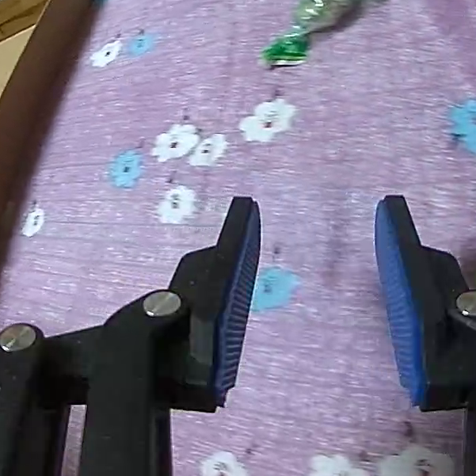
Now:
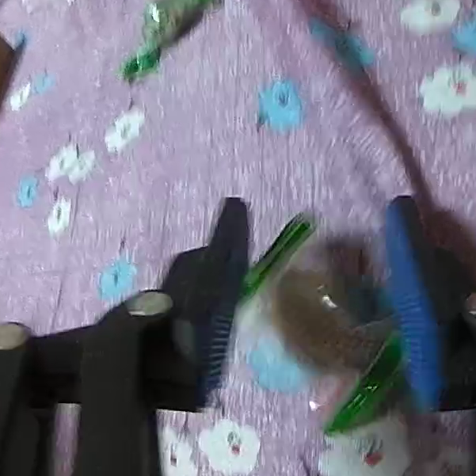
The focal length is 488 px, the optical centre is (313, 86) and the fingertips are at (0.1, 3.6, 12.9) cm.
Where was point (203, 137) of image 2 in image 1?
[381, 145]
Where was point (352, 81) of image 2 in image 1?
out of view
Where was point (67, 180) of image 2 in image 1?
[187, 165]
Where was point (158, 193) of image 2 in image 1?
[325, 200]
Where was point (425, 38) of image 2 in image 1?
out of view
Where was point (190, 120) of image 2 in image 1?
[362, 124]
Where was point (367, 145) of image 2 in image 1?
out of view
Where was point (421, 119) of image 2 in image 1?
out of view
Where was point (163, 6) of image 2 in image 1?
out of view
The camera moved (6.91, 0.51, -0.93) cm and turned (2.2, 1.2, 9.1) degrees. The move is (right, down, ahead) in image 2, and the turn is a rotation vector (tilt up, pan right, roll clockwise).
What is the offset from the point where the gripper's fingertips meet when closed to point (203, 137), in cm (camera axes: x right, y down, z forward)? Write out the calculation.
Match in image 1: (381, 145)
Lens distortion: small
Corrected for the turn = (381, 145) rotated by (-2.2, -1.2, -9.1) degrees = (381, 153)
Disparity in x = 381 - 203 = 178 px
Pixels from centre = 381 - 313 = 68 px
Depth = (focal length × move right - pixels from centre × move ahead) / disparity = (488 × 6.91 - 68 × (-0.93)) / 178 = (3372.08 - (-63.24)) / 178 = 3435.32 / 178 = 19.3 cm
Right of the camera ≈ -4.5 cm
Down from the camera ≈ 2.0 cm
Offset = (right, down, depth) - fingertips = (-4.5, 2.0, 19.3) - (0.1, 3.6, 12.9) = (-4.6, -1.6, 6.4) cm
Would closing now pinch that exact spot? no
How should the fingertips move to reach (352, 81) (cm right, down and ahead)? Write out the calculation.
Match in image 1: out of view, so can't triangulate
Depth ≈ 16.2 cm
Right of the camera = (x - centre x) × depth / focal length = (352 - 313) × 16.2 / 488 = 1.3 cm
Down from the camera = (y - centre y) × depth / focal length = (81 - 86) × 16.2 / 488 = -0.2 cm
Offset = (right, down, depth) - fingertips = (1.3, -0.2, 16.2) - (0.1, 3.6, 12.9) = (1.2, -3.8, 3.3) cm
Would closing now pinch that exact spot? no
